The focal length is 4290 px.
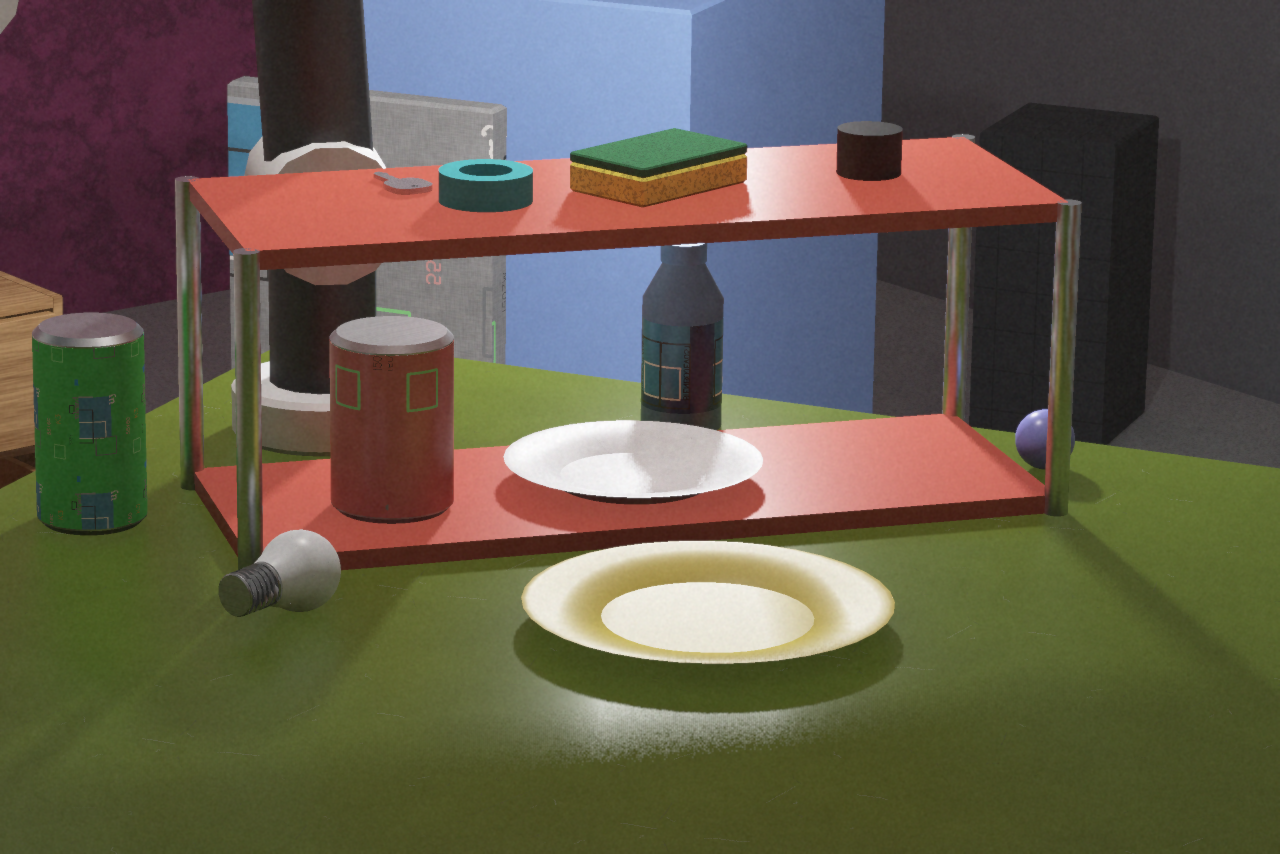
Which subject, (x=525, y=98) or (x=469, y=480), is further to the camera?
(x=525, y=98)

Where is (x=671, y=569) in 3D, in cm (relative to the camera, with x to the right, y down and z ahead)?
(1.8, 8.3, 248.5)

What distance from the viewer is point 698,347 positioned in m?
2.75

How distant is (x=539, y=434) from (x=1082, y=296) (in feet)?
10.65

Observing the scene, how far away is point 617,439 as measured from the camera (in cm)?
268.7

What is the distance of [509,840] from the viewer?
2111mm

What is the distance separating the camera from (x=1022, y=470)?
2.67m

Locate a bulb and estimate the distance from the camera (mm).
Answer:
(284, 576), 2398 mm

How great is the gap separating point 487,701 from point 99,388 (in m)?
0.37

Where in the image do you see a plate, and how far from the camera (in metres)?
(708,602), 2.444 metres

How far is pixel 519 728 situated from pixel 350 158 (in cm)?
53.7

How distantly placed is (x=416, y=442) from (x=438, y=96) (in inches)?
72.25

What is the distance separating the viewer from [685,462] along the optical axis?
266.1cm

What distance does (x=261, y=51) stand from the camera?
8.784 feet

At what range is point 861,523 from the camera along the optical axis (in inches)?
101.96

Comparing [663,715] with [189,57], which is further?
[189,57]

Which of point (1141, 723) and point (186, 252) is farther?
point (186, 252)

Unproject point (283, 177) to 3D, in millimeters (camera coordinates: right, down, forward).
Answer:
(-216, -151, 2602)

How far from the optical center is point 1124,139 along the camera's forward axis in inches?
228.98
